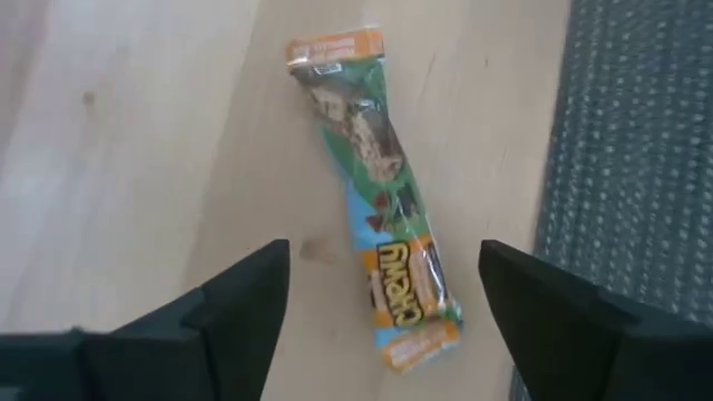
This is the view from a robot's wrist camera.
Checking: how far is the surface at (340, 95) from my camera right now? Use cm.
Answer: 14.0 cm.
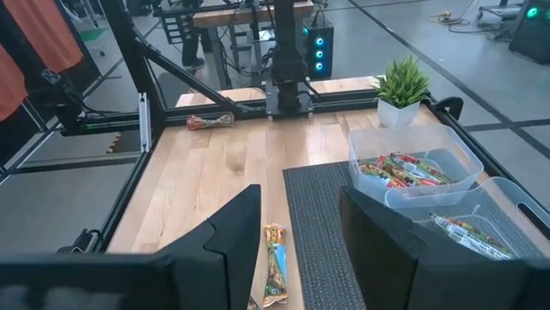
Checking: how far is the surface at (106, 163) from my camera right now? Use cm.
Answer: 198.4 cm.
